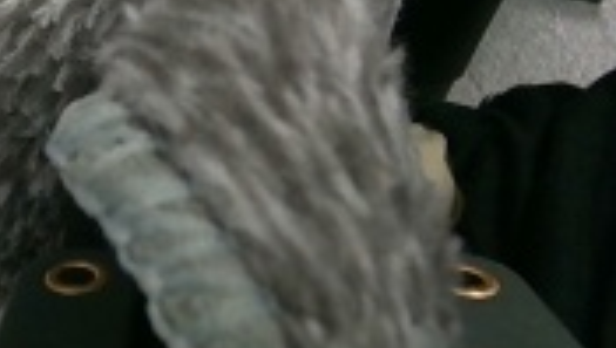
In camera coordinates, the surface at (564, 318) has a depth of 33cm.
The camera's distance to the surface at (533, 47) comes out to 134cm.
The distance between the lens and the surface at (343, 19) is 7cm.
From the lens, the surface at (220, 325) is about 6cm away.
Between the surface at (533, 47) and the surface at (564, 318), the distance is 108cm.
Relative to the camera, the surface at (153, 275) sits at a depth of 7cm.
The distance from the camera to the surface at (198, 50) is 7cm.
